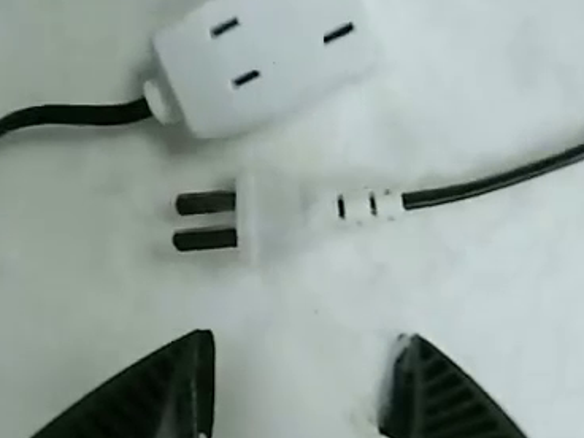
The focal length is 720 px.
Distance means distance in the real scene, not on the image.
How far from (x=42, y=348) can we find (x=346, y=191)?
99 mm

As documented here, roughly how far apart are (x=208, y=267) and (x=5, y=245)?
0.06 metres

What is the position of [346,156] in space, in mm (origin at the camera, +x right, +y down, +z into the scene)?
(13, -15, 180)

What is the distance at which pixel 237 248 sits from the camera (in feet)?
0.62

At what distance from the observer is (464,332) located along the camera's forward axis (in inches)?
7.07

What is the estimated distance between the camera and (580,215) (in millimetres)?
171

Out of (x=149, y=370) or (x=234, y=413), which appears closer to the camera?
(x=149, y=370)

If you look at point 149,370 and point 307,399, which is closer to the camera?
point 149,370

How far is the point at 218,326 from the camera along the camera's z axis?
0.629 ft

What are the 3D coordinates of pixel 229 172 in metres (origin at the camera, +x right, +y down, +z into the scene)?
(-0.016, -0.012, 0.186)

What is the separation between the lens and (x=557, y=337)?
0.18 meters

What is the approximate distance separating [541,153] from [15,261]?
0.14 metres

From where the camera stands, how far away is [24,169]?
0.646ft

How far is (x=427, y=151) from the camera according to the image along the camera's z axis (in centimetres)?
17.6

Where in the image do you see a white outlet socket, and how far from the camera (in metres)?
(264, 35), 0.169 metres

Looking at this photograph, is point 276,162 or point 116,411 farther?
point 276,162

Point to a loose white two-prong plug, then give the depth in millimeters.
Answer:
(280, 210), 184 millimeters

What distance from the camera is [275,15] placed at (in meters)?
0.17
